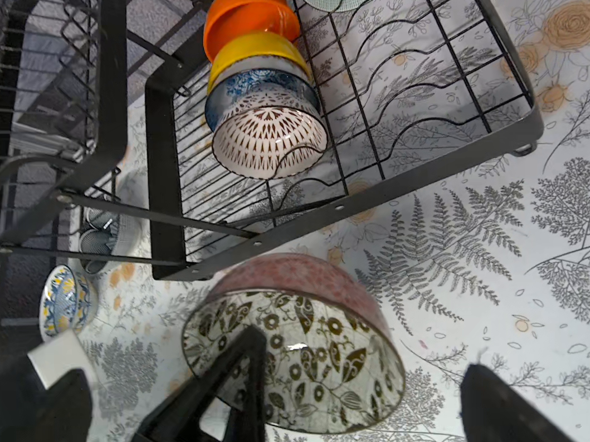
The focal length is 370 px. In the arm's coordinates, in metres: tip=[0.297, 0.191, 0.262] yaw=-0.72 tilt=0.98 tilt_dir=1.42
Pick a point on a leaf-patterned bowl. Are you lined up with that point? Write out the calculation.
Leaf-patterned bowl: at (325, 376)
Spot straight below the gripper: (486, 336)
Offset right in the picture ≈ -0.081 m
Offset up in the picture ≈ -0.023 m
Picture right, in the arm's axes = (cos(yaw), sin(yaw)) = (cos(-0.72), sin(-0.72)) = (0.752, -0.659)
Picture up, in the arm's axes = (-sin(yaw), cos(yaw)) = (0.659, 0.752)
Move = offset right * picture right + offset up * picture up = -0.081 * (0.752, -0.659) + (-0.023) * (0.659, 0.752) = (-0.076, 0.036) m
Target = tip + move = (0.297, 0.191) + (-0.076, 0.036) = (0.221, 0.227) m
Distance to move = sqrt((-0.076)^2 + 0.036^2) = 0.084 m
Lined up (within 0.02 m)? 0.084 >= 0.02, so no
